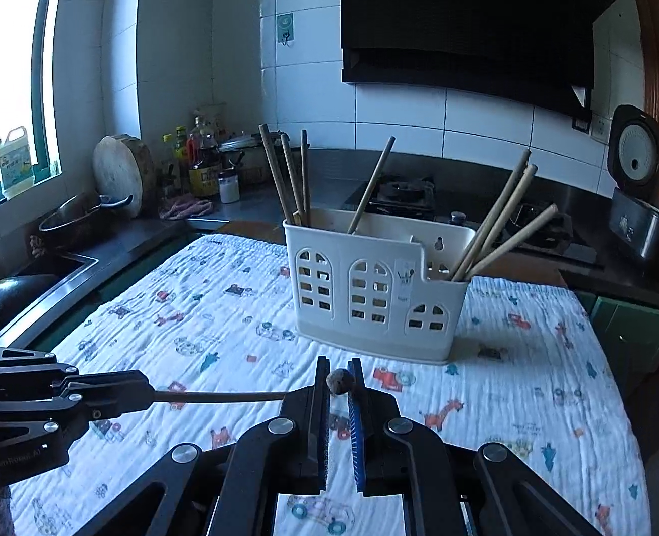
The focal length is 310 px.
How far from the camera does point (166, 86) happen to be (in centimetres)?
91.9

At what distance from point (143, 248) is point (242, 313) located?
1.626 feet

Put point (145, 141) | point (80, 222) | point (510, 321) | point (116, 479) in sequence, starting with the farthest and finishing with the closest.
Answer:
point (145, 141)
point (80, 222)
point (510, 321)
point (116, 479)

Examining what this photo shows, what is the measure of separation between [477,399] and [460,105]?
101.1 centimetres

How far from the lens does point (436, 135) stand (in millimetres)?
1004

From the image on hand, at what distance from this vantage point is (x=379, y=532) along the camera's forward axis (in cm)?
16.5

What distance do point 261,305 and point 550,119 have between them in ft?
3.715

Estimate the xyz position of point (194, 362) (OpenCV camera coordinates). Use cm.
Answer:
(-15.9, 10.9, 32.9)

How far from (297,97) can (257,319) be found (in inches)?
40.09

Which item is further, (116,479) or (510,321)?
(510,321)

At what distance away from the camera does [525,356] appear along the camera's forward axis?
322mm

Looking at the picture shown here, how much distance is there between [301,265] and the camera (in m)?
0.329

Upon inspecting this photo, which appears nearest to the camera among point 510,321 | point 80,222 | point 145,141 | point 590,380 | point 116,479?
point 116,479

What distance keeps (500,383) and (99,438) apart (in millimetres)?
442

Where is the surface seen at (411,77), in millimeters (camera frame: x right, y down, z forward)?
(273, -653, 880)

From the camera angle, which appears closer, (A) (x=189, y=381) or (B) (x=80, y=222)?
(A) (x=189, y=381)

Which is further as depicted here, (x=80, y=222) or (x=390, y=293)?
(x=80, y=222)

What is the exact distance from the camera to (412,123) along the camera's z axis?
101.2 cm

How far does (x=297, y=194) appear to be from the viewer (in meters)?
0.334

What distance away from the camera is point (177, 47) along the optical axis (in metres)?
0.892

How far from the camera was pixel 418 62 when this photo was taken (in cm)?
85.1

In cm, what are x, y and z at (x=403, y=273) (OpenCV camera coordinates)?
(6.9, 0.4, 28.4)

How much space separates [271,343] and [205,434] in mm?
143
